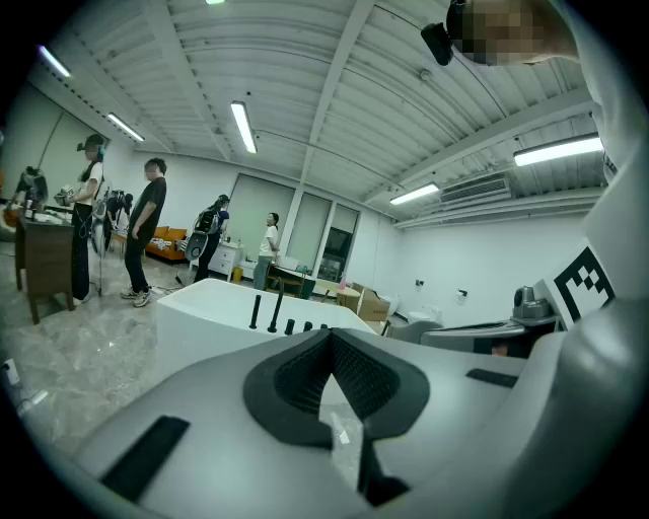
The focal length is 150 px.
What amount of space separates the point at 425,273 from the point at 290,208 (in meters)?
3.699

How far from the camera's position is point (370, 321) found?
115.43 inches

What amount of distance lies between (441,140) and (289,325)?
103.28 inches

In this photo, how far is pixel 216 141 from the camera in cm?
211.2

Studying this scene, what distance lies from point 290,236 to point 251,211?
1158 mm

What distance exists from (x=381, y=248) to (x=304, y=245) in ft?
7.300

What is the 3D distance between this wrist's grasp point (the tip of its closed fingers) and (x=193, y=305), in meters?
1.270

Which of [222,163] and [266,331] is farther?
[222,163]

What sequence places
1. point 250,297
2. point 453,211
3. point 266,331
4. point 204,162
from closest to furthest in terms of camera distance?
point 266,331, point 250,297, point 453,211, point 204,162

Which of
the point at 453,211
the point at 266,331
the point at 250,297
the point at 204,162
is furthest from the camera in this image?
the point at 204,162

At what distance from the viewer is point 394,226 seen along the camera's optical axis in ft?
14.090

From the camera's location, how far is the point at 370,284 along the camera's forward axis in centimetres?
427.5

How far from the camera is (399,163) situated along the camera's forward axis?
221.3cm

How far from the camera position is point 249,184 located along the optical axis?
134.09 inches

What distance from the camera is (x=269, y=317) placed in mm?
1362

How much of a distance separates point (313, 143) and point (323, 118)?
57.2 cm

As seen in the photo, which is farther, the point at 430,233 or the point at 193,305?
the point at 430,233

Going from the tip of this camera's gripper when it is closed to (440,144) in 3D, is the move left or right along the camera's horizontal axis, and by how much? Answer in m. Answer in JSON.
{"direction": "right", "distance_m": 1.520}

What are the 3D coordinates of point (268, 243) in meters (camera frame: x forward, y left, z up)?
(2.500, 0.980, 0.231)

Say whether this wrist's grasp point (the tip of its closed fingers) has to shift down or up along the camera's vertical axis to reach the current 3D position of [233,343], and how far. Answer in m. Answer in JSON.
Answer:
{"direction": "down", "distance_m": 0.434}

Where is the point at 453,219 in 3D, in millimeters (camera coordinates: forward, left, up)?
(2736, -2808, 835)

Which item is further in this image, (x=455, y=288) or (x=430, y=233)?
(x=430, y=233)

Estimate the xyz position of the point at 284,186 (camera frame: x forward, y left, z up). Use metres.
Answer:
(3.641, 1.062, 1.834)

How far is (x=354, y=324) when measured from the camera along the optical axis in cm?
132.6

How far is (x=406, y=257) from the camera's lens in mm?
4053

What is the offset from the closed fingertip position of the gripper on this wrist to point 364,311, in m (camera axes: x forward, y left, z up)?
(2.785, -0.760, -1.030)

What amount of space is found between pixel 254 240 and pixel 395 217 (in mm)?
3983
